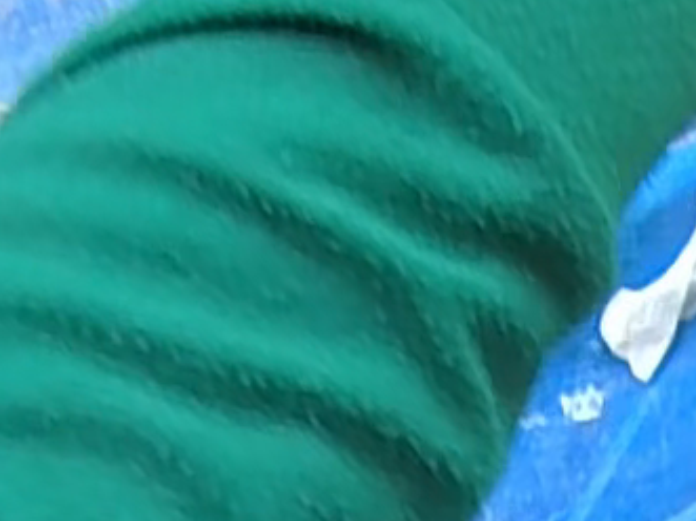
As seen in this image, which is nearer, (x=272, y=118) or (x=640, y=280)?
(x=272, y=118)

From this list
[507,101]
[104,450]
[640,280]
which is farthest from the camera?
[640,280]

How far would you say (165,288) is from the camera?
0.162 metres

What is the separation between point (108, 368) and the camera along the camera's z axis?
15.7cm

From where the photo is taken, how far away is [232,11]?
17.6 cm

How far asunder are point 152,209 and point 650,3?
7.3cm

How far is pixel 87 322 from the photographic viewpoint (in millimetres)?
158

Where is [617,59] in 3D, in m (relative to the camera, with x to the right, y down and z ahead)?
(0.036, -0.027, 0.186)

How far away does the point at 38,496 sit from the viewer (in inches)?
5.89

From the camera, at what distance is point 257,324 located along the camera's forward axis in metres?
0.164

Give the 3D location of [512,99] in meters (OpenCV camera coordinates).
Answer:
(0.021, -0.020, 0.174)

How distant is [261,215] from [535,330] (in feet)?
0.147

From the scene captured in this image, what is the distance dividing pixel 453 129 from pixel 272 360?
0.038 m

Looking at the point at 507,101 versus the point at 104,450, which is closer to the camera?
the point at 104,450

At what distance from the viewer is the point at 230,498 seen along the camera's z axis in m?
0.159

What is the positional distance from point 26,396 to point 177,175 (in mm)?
32

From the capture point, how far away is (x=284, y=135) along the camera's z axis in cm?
16.9

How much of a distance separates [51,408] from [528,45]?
0.249 feet

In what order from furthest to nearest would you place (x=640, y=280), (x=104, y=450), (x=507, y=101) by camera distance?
(x=640, y=280) > (x=507, y=101) > (x=104, y=450)

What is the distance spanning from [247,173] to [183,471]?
36 mm

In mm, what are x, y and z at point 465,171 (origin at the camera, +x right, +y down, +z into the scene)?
(15, -11, 175)

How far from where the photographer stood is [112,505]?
0.501 ft

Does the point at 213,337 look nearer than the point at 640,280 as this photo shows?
Yes
